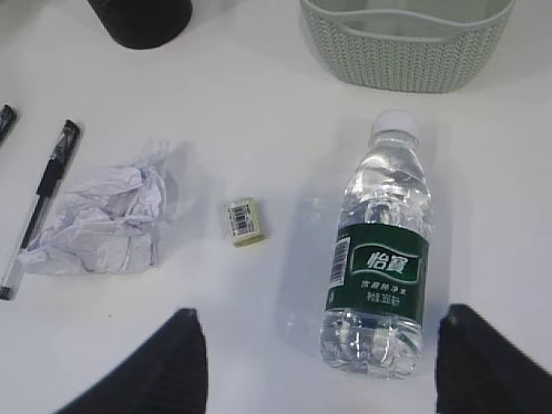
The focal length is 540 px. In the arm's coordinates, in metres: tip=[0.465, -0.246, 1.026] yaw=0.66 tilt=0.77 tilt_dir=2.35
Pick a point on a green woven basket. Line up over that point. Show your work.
Green woven basket: at (395, 27)
Going straight down, the gripper lands at: (355, 370)
Offset right in the picture ≈ 0.035 m
Offset up in the picture ≈ 0.212 m
Picture right, in the arm's axes = (cos(yaw), sin(yaw)) = (cos(0.66), sin(0.66)) = (0.790, 0.613)
Picture up, in the arm's axes = (-sin(yaw), cos(yaw)) = (-0.613, 0.790)
Move = offset right × picture right + offset up × picture up = 0.035 × (0.790, 0.613) + 0.212 × (-0.613, 0.790) = (-0.102, 0.189) m
Target = tip + move = (0.465, -0.246) + (-0.102, 0.189) = (0.363, -0.057) m
Distance to move = √((-0.102)² + 0.189²) = 0.215 m
Lined up before moving (within 0.02 m)? 0.215 ≥ 0.02, so no
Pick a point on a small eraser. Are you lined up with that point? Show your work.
Small eraser: at (243, 213)
Going straight down, the gripper lands at: (355, 370)
Offset right in the picture ≈ -0.078 m
Offset up in the picture ≈ 0.113 m
Picture right, in the arm's axes = (cos(yaw), sin(yaw)) = (cos(0.66), sin(0.66)) = (0.790, 0.613)
Picture up, in the arm's axes = (-sin(yaw), cos(yaw)) = (-0.613, 0.790)
Move = offset right × picture right + offset up × picture up = -0.078 × (0.790, 0.613) + 0.113 × (-0.613, 0.790) = (-0.131, 0.041) m
Target = tip + move = (0.465, -0.246) + (-0.131, 0.041) = (0.334, -0.205) m
Distance to move = √((-0.131)² + 0.041²) = 0.137 m
Lined up (within 0.02 m)? 0.137 ≥ 0.02, so no
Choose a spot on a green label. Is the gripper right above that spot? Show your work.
Green label: at (378, 276)
Going straight down, the gripper lands at: (355, 370)
Offset right in the picture ≈ 0.016 m
Offset up in the picture ≈ 0.052 m
Picture right, in the arm's axes = (cos(yaw), sin(yaw)) = (cos(0.66), sin(0.66)) = (0.790, 0.613)
Picture up, in the arm's axes = (-sin(yaw), cos(yaw)) = (-0.613, 0.790)
Move = offset right × picture right + offset up × picture up = 0.016 × (0.790, 0.613) + 0.052 × (-0.613, 0.790) = (-0.019, 0.051) m
Target = tip + move = (0.465, -0.246) + (-0.019, 0.051) = (0.446, -0.195) m
Distance to move = √((-0.019)² + 0.051²) = 0.054 m
Lined up (within 0.02 m)? 0.054 ≥ 0.02, so no
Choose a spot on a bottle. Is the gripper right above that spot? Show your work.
Bottle: at (370, 334)
Going straight down, the gripper lands at: (355, 370)
Offset right in the picture ≈ 0.011 m
Offset up in the picture ≈ 0.018 m
Picture right, in the arm's axes = (cos(yaw), sin(yaw)) = (cos(0.66), sin(0.66)) = (0.790, 0.613)
Picture up, in the arm's axes = (-sin(yaw), cos(yaw)) = (-0.613, 0.790)
Move = offset right × picture right + offset up × picture up = 0.011 × (0.790, 0.613) + 0.018 × (-0.613, 0.790) = (-0.002, 0.021) m
Target = tip + move = (0.465, -0.246) + (-0.002, 0.021) = (0.463, -0.225) m
Distance to move = √((-0.002)² + 0.021²) = 0.021 m
Lined up (within 0.02 m)? 0.021 ≥ 0.02, so no
